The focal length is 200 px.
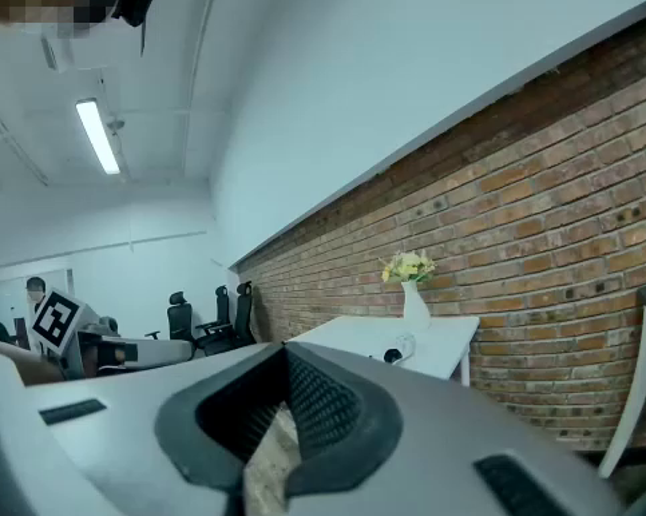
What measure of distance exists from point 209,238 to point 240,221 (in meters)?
1.205

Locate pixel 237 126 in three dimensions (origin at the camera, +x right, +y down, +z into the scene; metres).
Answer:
(-0.847, -1.351, 1.684)

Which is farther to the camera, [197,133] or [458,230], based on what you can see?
[197,133]

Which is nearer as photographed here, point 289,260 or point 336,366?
point 336,366

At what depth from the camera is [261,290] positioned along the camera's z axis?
230.5 centimetres

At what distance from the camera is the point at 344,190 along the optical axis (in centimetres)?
95.8

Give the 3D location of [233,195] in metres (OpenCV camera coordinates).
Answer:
(-1.022, -0.711, 2.093)

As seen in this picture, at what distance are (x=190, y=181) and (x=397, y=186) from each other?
3.390 metres

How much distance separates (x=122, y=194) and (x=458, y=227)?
3973mm

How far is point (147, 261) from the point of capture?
226.6 centimetres

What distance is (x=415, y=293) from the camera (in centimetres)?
76.3

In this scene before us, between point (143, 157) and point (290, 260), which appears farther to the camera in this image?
point (143, 157)

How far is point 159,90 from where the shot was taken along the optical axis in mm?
1188

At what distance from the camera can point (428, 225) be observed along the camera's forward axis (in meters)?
0.785

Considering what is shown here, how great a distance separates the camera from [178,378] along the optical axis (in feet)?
0.209

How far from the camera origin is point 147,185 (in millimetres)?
2387

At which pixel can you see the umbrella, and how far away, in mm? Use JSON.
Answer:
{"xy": [396, 356], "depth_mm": 547}

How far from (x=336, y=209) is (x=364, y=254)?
0.312 m
